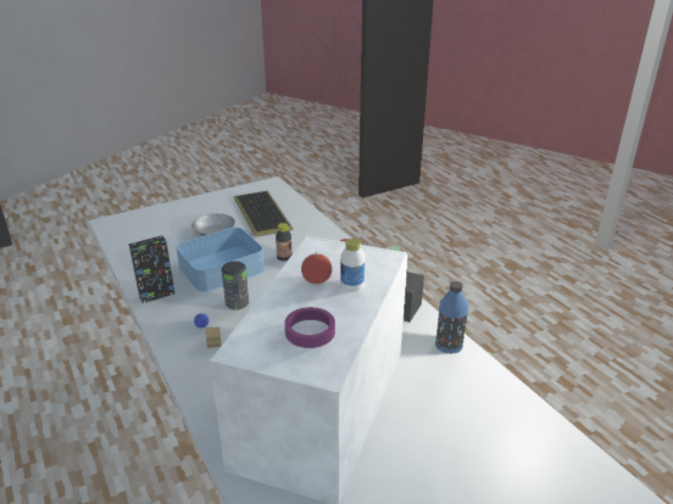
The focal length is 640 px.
[request] For the spot at pixel (365, 287) and the box located at (151, 268), which is farther from the camera?
[reply] The box located at (151, 268).
[request] I want to know how far the keyboard located at (261, 212) is from the camera. Measure in metres.
[reply] 2.21 m.
[request] Can you tell me whether the spot at pixel (201, 233) or the spot at pixel (290, 465) is closer to the camera?
[reply] The spot at pixel (290, 465).
[request] The bottle located at (283, 242) vs the spot at pixel (104, 413), which is nearer the lens?
[reply] The bottle located at (283, 242).
